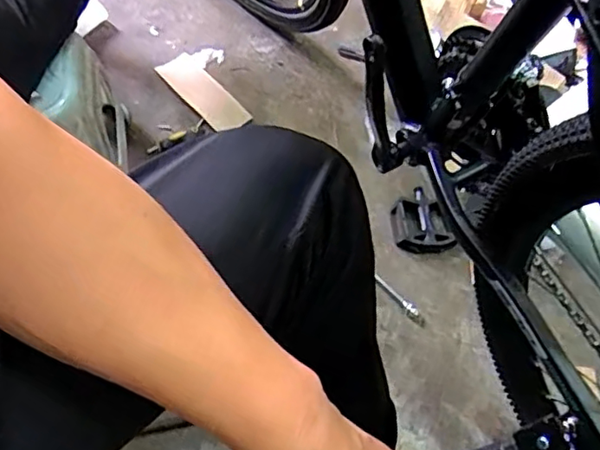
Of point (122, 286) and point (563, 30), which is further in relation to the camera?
point (563, 30)

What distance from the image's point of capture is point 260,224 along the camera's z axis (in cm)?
33.1

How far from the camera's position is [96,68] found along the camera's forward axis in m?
0.802

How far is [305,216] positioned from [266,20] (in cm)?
89.7

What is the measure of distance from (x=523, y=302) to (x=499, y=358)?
0.197 m

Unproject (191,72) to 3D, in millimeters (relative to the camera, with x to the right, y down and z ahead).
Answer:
(-197, -278, 1039)

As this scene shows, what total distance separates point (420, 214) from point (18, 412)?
70.6 cm

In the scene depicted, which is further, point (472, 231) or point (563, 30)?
point (563, 30)

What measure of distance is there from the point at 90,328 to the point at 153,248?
45 mm

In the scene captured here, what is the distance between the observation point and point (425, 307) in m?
0.838

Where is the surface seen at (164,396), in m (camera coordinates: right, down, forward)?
(-0.062, 0.079, 0.263)

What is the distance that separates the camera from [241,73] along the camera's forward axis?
107.7 cm

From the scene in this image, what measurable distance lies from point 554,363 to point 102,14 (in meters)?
0.981

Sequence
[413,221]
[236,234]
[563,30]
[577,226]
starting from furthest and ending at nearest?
[563,30], [413,221], [577,226], [236,234]

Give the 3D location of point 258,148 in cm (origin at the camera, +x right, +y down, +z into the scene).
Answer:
(-2.6, -4.7, 35.2)

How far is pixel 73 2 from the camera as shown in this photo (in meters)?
0.796

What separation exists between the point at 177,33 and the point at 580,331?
2.844ft

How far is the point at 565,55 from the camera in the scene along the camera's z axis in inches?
43.85

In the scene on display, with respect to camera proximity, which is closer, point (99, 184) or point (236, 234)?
point (99, 184)

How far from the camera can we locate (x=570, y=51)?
1096 millimetres

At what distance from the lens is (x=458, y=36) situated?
0.606 metres

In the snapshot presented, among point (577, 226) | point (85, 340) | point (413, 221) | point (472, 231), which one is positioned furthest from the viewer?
point (413, 221)

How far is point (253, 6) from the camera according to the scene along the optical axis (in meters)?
1.143
